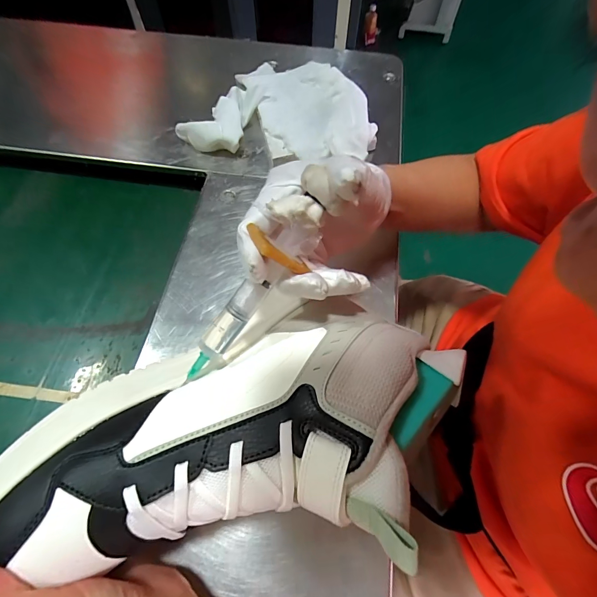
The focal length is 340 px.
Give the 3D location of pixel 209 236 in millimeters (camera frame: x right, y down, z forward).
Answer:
(-99, -70, 368)

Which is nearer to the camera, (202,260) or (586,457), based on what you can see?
(586,457)

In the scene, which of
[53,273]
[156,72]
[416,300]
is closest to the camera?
[53,273]

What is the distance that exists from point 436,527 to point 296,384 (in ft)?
1.032

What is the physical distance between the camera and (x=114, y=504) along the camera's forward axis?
16.5cm

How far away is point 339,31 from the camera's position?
1.335 m

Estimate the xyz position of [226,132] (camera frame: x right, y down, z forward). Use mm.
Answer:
(-88, -202, 398)

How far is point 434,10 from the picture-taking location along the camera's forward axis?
65.93 inches

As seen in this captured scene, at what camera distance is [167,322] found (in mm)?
327

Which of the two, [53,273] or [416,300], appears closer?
[53,273]

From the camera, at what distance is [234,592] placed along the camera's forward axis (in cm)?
24.8

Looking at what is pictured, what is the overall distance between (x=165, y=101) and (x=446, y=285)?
2.356 ft

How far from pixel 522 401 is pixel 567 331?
0.198 ft

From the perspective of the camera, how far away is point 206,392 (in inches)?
7.83

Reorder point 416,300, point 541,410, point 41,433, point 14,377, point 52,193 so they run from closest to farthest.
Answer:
point 41,433, point 541,410, point 14,377, point 52,193, point 416,300

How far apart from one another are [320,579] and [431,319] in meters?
0.361

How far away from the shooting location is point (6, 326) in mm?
359

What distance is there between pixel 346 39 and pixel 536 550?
176.3 cm

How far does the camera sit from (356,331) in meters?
0.216

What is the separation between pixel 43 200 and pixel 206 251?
256mm

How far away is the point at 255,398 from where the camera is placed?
0.618 feet

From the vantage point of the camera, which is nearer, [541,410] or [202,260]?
[541,410]

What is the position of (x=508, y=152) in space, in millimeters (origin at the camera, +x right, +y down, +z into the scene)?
(190, -133, 298)
